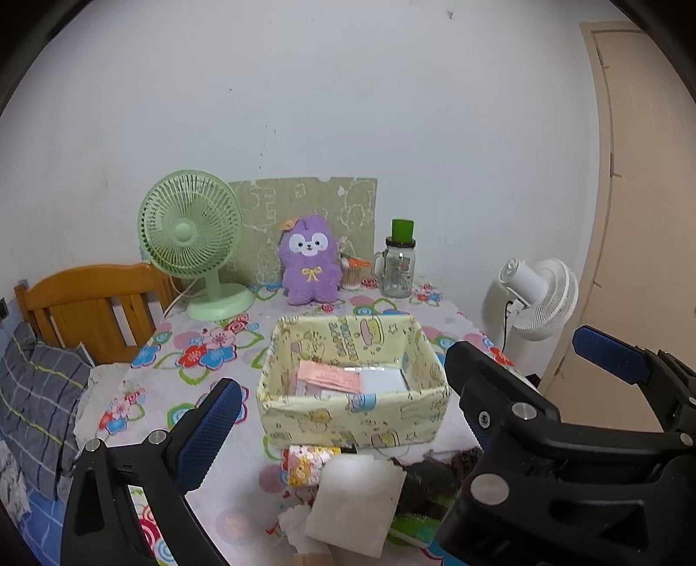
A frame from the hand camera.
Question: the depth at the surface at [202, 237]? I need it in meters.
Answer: 0.413

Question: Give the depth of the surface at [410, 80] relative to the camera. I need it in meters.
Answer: 0.515

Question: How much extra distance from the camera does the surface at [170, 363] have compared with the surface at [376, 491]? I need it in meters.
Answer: 0.209

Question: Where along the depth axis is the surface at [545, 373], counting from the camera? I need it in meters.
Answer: 1.150

